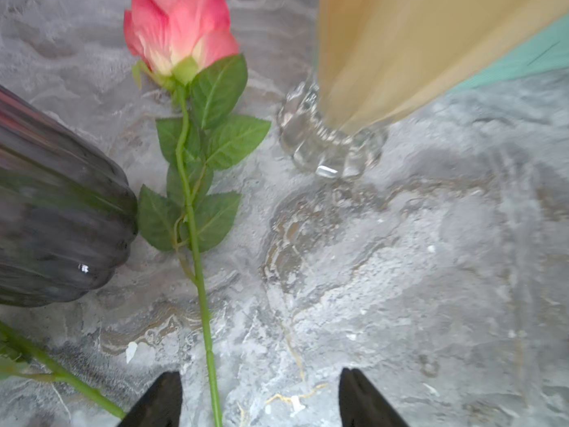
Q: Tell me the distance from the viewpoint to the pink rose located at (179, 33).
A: approximately 0.173 meters
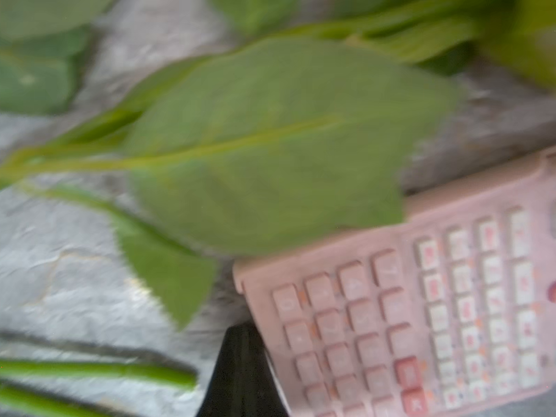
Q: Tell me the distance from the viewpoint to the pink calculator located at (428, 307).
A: approximately 0.088 meters
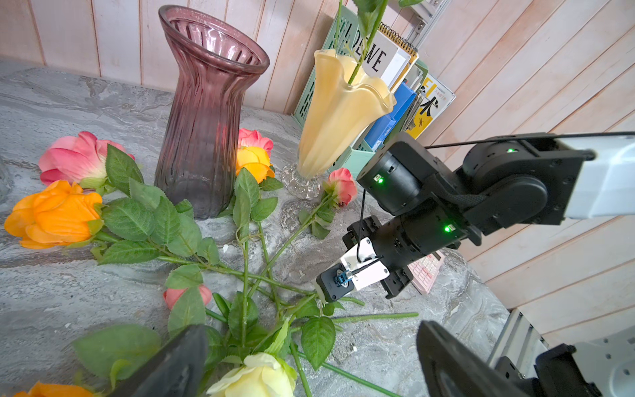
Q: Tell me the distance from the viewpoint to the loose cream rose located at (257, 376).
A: approximately 0.160 meters
